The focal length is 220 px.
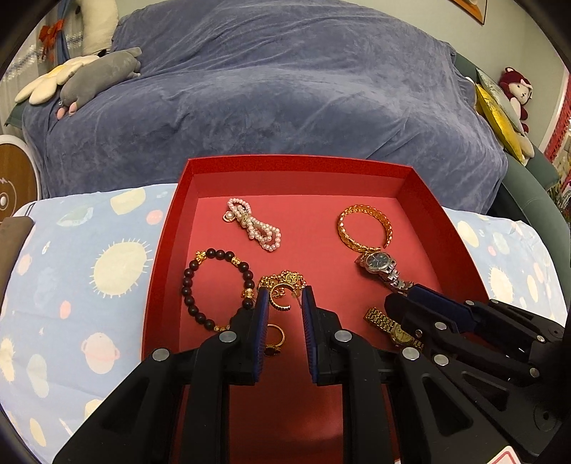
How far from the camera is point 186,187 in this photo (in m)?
0.174

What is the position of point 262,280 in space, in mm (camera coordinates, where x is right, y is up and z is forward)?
(-19, -31, 167)

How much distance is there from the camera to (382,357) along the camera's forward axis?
2.71 inches

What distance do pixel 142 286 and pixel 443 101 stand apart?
4.121 ft

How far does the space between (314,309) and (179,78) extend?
2.824 feet

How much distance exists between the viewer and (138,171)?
594 millimetres

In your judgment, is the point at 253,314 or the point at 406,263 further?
the point at 406,263

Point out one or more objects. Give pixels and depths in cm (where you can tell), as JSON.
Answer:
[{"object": "blue velvet cover", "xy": [285, 89], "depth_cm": 51.8}, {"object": "red box", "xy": [167, 228], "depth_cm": 13.4}, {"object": "gold chain", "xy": [281, 281]}, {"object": "gold ring", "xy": [274, 338]}, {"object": "silver watch", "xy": [380, 266], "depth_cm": 16.8}, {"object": "planet-print bedsheet", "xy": [71, 271]}]

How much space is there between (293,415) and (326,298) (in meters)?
0.092

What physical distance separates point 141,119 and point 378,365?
747mm

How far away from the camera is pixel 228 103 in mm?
504

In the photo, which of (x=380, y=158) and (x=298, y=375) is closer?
(x=298, y=375)

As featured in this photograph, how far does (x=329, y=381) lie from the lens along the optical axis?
2.57 inches

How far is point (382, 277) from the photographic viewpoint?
0.569 ft

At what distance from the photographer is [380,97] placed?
0.587m

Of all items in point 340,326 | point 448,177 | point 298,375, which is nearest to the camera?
point 340,326

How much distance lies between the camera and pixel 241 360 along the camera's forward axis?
7.0cm

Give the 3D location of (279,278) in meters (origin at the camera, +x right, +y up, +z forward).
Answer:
(-0.006, -0.029, 0.169)
